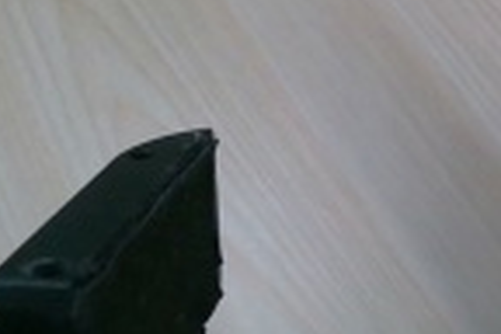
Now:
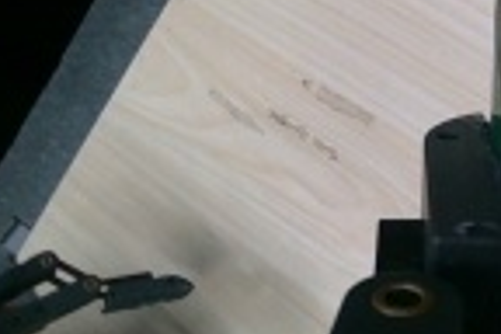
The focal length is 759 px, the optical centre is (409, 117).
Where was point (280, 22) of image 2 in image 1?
out of view
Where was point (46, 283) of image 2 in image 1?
out of view
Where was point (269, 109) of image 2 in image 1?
out of view
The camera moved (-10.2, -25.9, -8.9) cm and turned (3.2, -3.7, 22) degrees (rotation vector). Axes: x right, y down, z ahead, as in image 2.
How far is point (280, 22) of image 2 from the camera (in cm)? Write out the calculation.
Same point in image 1: out of view, so can't triangulate
Depth by eye ≈ 41.5 cm
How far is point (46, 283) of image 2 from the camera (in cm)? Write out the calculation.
Same point in image 1: out of view, so can't triangulate
Depth by eye ≈ 35.1 cm
